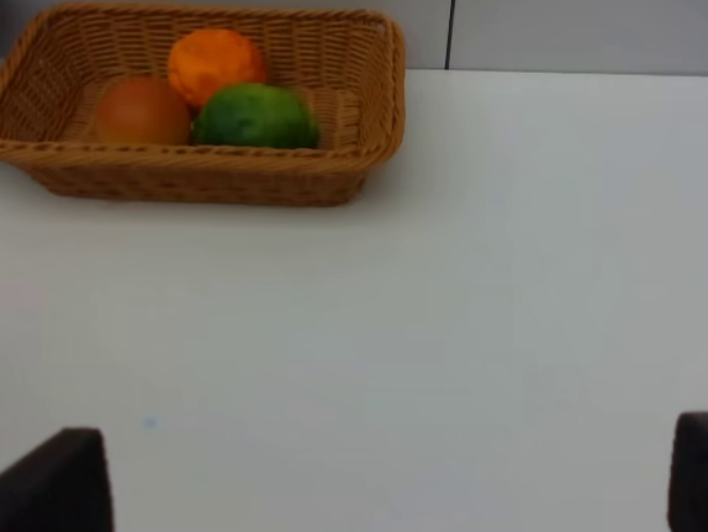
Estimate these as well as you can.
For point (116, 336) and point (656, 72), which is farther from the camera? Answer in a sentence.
Point (656, 72), it's more distant.

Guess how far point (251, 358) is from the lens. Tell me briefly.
About 46.5 cm.

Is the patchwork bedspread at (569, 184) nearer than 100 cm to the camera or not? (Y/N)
I don't see the patchwork bedspread anywhere in the frame.

